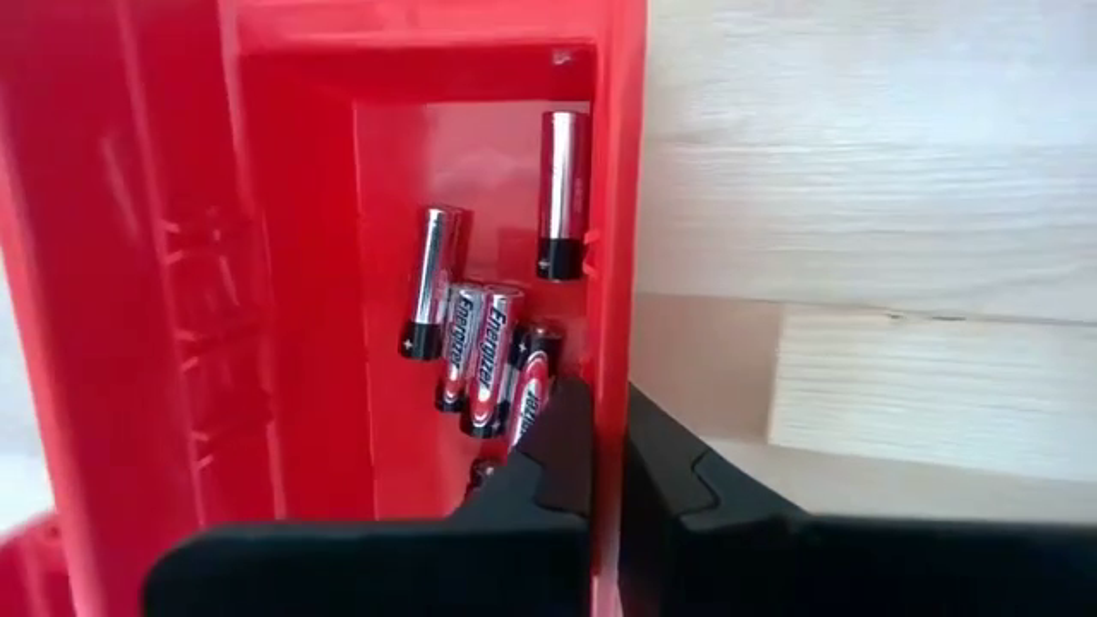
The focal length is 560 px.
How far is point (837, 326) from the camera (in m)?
0.170
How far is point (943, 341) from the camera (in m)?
0.164
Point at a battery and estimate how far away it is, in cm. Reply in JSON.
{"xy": [566, 125], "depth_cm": 15.2}
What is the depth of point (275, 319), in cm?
15.6
